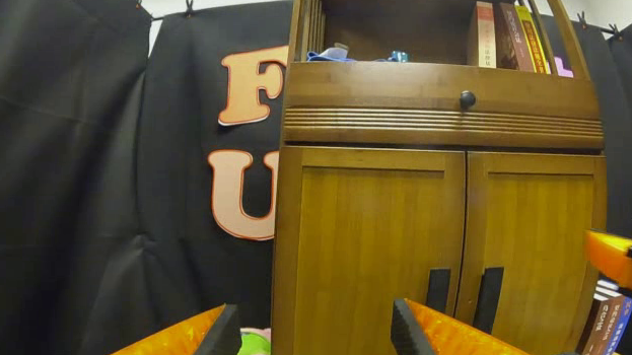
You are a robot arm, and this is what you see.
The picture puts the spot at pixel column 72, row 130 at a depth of 31.3 in.
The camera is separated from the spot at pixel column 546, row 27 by 39.2 in.
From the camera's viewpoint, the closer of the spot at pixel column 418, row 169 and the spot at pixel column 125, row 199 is the spot at pixel column 418, row 169.
